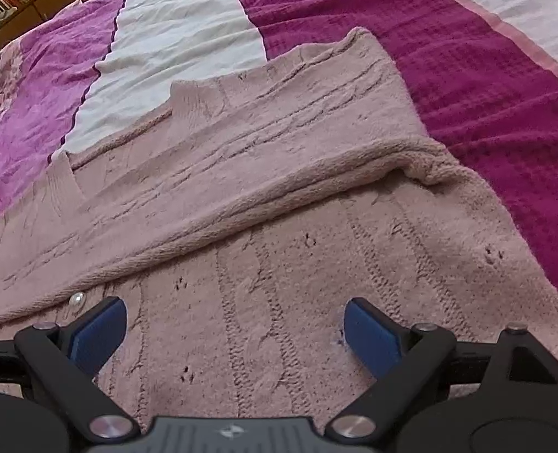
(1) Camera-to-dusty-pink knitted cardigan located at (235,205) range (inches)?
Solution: 8.3 inches
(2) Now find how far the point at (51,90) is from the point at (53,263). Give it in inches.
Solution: 26.5 inches
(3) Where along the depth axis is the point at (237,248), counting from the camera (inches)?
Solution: 8.1 inches
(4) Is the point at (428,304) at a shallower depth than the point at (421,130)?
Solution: yes
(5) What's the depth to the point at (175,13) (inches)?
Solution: 26.6 inches
